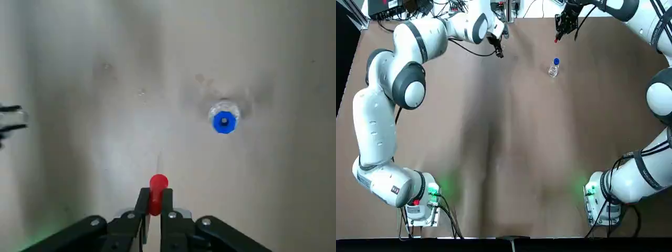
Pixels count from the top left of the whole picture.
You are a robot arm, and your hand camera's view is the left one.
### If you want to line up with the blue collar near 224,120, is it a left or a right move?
right

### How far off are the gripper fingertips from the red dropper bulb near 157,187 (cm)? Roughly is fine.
about 1 centimeter

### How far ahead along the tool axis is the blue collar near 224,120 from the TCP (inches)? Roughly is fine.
about 7 inches

